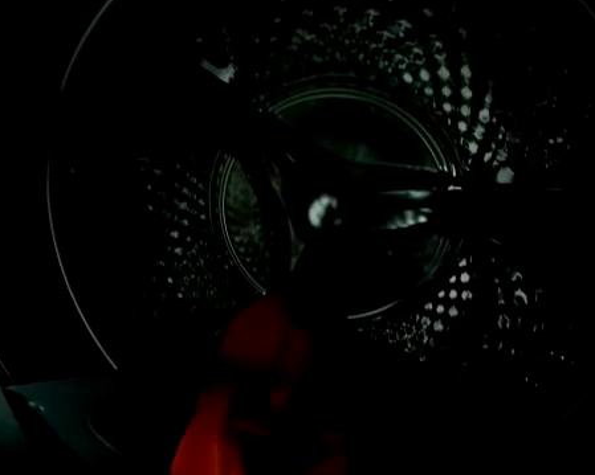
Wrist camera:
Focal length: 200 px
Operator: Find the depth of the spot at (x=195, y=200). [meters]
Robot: 0.390 m
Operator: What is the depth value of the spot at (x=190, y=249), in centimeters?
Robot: 37.5 cm
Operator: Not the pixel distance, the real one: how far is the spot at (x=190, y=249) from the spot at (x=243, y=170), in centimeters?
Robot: 20.4 cm
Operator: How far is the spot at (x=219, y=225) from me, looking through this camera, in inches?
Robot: 18.2 in
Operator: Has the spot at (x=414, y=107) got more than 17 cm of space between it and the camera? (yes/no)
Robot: yes
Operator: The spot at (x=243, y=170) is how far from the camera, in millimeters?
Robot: 417 mm
